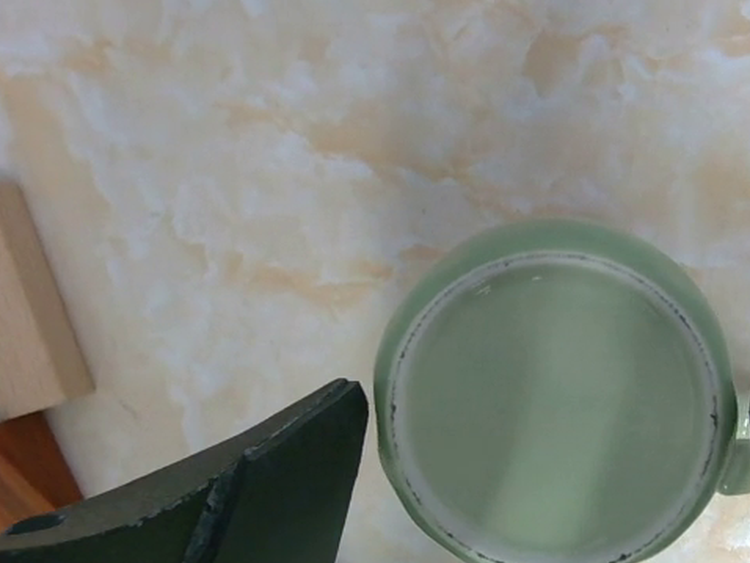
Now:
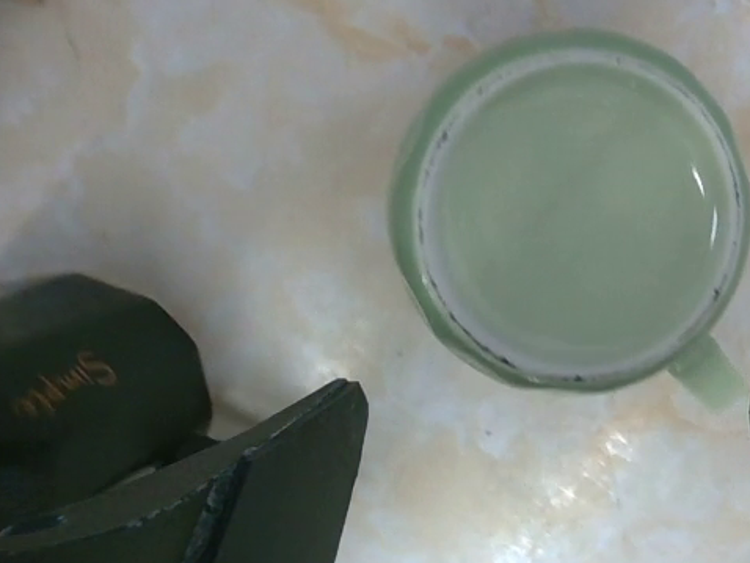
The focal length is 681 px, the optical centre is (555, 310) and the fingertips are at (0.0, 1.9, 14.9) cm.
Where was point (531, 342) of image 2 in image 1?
[562, 543]
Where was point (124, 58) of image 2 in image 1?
[168, 400]
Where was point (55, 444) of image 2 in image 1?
out of view
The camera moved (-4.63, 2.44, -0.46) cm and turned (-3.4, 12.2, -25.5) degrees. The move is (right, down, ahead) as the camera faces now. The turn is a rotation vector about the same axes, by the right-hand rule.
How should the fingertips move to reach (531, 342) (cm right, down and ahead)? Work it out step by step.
Match in image 1: (562, 543)
Lens distortion: small
Corrected for the turn = (562, 543) rotated by (3.4, -12.2, 25.5) degrees = (326, 455)
Parallax in x = 326 - 531 = -205 px
Pixels from centre = 326 - 555 = -229 px
Depth = (focal length · move right - pixels from centre · move ahead) / parallax = (681 · (-4.63) - (-229) · (-0.46)) / (-205) = (-3153.03 - 105.34) / (-205) = -3258.37 / (-205) = 15.9 cm
Right of the camera = (x - centre x) · depth / focal length = (531 - 555) · 15.9 / 681 = -0.6 cm
Down from the camera = (y - centre y) · depth / focal length = (342 - 310) · 15.9 / 681 = 0.7 cm
Offset = (right, down, depth) - fingertips = (-0.6, 0.7, 15.9) - (0.0, 1.9, 14.9) = (-0.6, -1.2, 1.0) cm
Between the fingers? no
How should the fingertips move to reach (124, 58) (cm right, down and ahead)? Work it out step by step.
Match in image 1: (168, 400)
Lens distortion: small
Corrected for the turn = (168, 400) rotated by (3.4, -12.2, 25.5) degrees = (-42, 132)
Parallax in x = -42 - 124 = -166 px
Pixels from centre = -42 - 555 = -597 px
Depth = (focal length · move right - pixels from centre · move ahead) / parallax = (681 · (-4.63) - (-597) · (-0.46)) / (-166) = (-3153.03 - 274.62) / (-166) = -3427.65 / (-166) = 20.6 cm
Right of the camera ≈ -13.2 cm
Down from the camera ≈ -7.7 cm
Offset = (right, down, depth) - fingertips = (-13.2, -7.7, 20.6) - (0.0, 1.9, 14.9) = (-13.2, -9.6, 5.7) cm
Between the fingers? no
